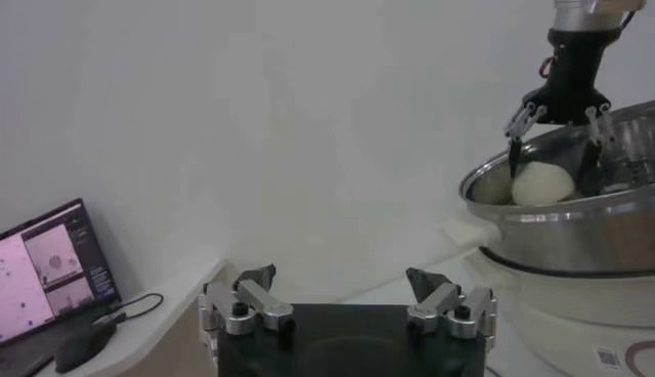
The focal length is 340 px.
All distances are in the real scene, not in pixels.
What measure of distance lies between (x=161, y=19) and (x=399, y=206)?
0.633 metres

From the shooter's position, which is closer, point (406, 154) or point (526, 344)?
point (526, 344)

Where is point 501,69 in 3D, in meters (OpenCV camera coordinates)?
(0.337, -0.235, 0.652)

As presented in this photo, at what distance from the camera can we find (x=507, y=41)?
641 mm

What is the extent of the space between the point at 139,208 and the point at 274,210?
31.7 centimetres

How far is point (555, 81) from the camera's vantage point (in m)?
0.390

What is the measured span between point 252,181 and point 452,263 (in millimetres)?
467

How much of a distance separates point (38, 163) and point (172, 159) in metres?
0.322

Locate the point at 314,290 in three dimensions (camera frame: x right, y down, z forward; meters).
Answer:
(-0.033, 0.233, 0.782)

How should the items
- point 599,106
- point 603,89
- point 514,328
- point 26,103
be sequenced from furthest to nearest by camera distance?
point 26,103, point 603,89, point 514,328, point 599,106

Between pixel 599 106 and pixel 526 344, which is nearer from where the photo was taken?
pixel 599 106

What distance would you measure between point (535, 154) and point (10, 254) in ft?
3.615

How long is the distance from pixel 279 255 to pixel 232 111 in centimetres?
33.5

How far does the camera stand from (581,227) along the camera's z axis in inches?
11.35

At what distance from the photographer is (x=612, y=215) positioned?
0.272 metres

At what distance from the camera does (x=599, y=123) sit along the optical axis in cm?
39.5

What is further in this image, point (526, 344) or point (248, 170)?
point (248, 170)

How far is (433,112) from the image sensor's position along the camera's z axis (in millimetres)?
683

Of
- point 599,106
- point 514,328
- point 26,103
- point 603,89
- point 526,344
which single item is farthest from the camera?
point 26,103

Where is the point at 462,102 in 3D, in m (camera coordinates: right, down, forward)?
(0.267, -0.174, 0.673)

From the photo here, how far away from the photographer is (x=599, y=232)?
11.08 inches

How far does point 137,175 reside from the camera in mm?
758

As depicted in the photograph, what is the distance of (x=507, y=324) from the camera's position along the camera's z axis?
0.484 metres
